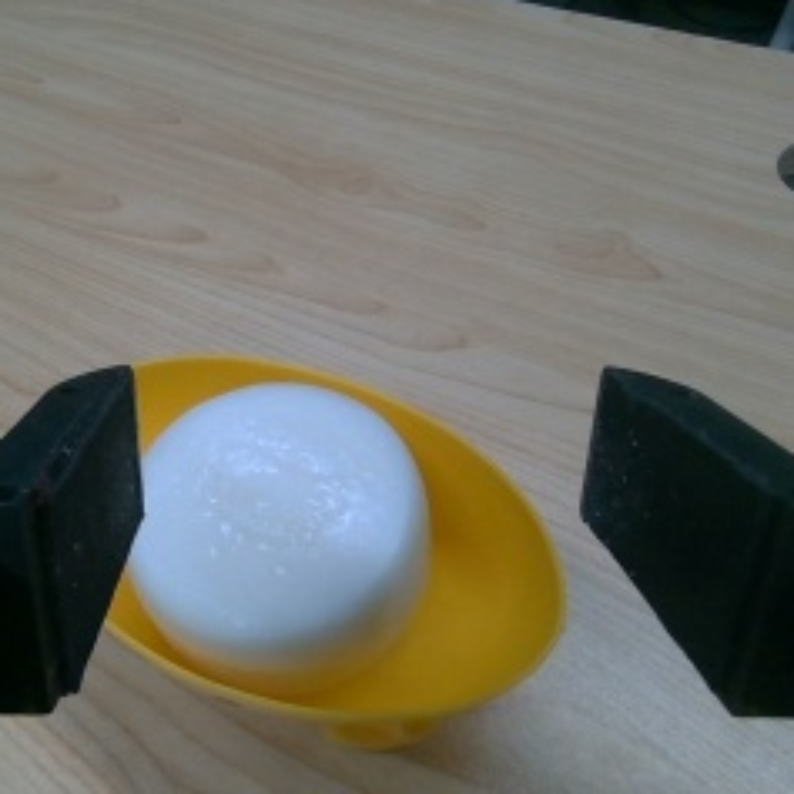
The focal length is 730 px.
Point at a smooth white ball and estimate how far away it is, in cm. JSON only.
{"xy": [276, 567], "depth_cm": 14.0}
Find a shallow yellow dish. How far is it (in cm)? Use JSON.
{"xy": [484, 628], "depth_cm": 15.0}
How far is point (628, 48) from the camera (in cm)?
35.6
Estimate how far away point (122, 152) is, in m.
0.344
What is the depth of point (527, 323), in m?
0.254
